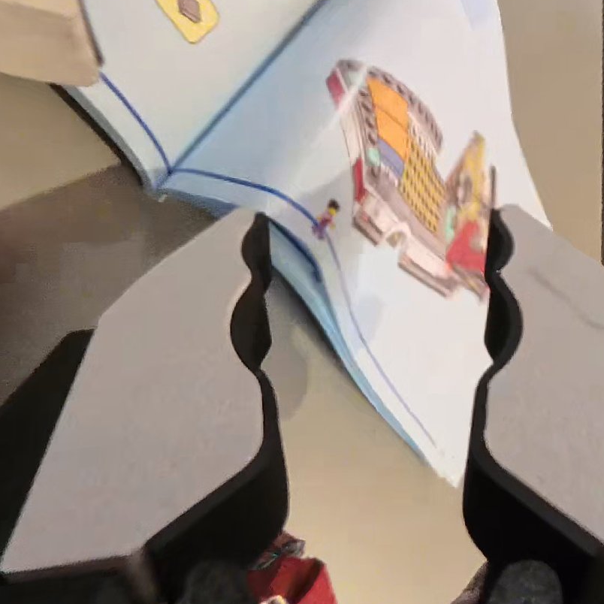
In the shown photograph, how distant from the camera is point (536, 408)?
77mm

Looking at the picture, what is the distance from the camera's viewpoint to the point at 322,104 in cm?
16.1

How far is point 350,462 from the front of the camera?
22.0cm

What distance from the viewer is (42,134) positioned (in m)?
0.153

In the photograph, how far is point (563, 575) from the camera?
65 millimetres

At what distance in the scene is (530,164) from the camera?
27.0 cm

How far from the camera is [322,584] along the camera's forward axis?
17.0 centimetres
